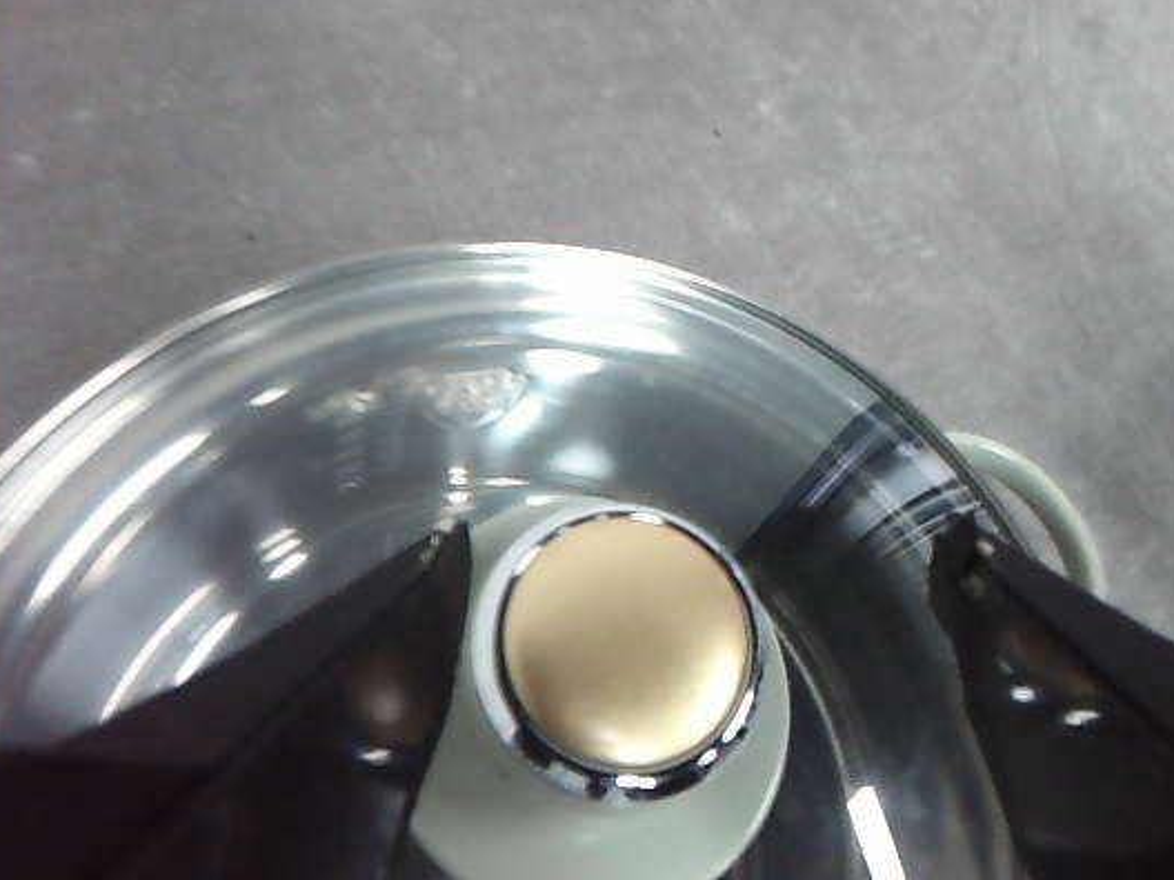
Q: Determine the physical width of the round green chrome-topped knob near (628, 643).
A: Probably around 3.9 cm.
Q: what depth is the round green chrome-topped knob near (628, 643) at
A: 15.3 cm or so.
